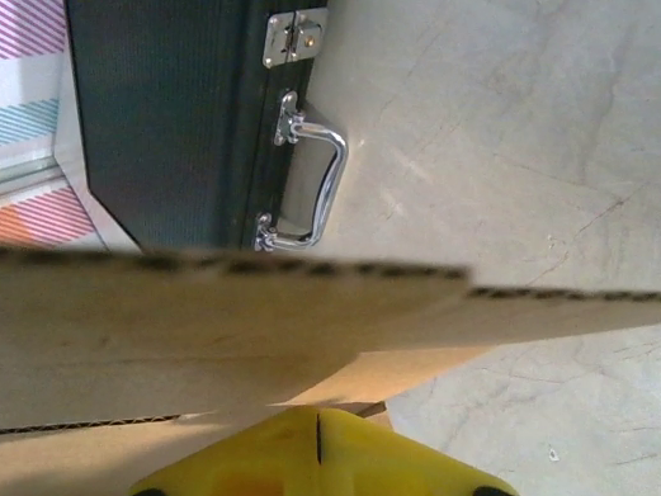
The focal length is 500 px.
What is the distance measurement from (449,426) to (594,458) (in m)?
0.095

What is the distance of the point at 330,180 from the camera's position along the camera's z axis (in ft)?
1.032

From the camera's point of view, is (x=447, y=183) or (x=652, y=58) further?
(x=447, y=183)

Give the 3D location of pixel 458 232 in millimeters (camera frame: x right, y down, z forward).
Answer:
(70, -8, 275)

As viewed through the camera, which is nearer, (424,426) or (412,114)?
(412,114)

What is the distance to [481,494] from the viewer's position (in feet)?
0.206

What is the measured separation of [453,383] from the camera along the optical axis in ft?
1.067

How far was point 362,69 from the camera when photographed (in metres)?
0.276

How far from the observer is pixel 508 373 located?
0.290m

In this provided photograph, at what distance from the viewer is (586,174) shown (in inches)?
8.55

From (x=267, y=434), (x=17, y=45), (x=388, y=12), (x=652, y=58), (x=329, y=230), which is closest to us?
(x=267, y=434)

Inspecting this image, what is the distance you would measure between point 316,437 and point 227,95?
0.720 ft

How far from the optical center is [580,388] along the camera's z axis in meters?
0.261

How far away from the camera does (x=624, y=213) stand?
0.213 m

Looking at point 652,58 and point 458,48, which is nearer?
point 652,58

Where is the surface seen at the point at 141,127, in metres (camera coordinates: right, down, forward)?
(-0.132, -0.084, 0.343)

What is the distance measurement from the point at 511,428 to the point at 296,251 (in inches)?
7.57

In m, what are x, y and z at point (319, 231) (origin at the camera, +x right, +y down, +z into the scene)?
(-0.008, -0.011, 0.345)

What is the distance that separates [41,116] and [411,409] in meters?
0.606

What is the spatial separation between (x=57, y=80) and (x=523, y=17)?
589 mm

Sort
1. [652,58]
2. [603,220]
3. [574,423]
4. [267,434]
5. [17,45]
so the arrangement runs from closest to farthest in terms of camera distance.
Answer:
[267,434]
[652,58]
[603,220]
[574,423]
[17,45]

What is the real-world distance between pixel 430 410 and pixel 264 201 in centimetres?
18.6

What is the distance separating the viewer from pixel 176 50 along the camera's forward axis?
276 millimetres
